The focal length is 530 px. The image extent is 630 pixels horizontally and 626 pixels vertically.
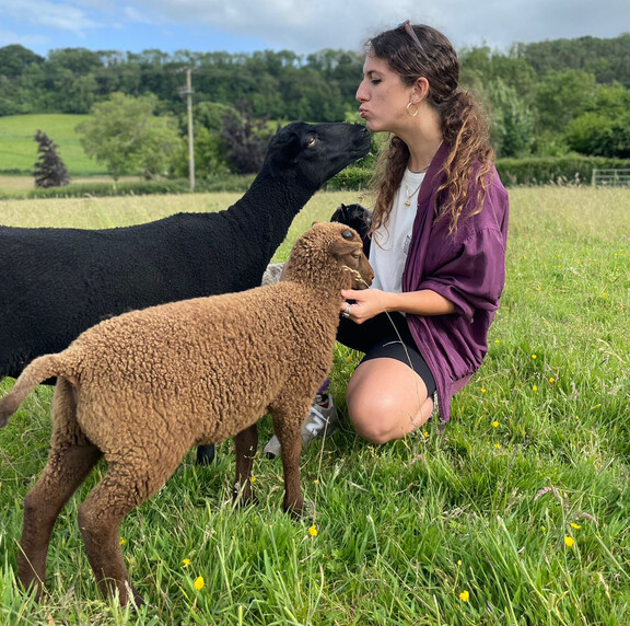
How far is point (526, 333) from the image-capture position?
433 cm

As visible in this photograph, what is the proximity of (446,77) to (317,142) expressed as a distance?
1.01m

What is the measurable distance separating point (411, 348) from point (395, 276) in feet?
1.84

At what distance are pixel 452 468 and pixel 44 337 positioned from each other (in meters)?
2.08

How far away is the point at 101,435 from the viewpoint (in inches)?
68.1

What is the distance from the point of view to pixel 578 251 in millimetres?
7461

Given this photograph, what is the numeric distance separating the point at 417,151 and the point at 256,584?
260 centimetres

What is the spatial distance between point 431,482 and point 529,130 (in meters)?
52.7

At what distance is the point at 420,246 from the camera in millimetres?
3060

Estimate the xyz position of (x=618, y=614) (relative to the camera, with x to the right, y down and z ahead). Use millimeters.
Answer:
(970, 963, 1672)

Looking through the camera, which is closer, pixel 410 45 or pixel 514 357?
pixel 410 45

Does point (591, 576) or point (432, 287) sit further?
point (432, 287)

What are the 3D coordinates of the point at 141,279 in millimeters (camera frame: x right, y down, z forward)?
(-926, -178, 2840)

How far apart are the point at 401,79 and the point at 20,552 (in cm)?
292

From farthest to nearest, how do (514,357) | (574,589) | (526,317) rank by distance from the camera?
(526,317) → (514,357) → (574,589)

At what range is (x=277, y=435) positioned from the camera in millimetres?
2351

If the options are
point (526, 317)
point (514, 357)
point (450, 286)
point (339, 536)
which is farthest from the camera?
point (526, 317)

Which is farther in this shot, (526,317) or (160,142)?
(160,142)

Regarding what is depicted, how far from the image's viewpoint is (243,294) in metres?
2.24

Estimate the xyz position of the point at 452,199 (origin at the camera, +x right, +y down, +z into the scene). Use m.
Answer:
(0.75, -0.62, 2.90)

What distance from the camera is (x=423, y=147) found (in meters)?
3.28

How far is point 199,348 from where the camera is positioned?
1.93m

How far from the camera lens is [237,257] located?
11.1 feet
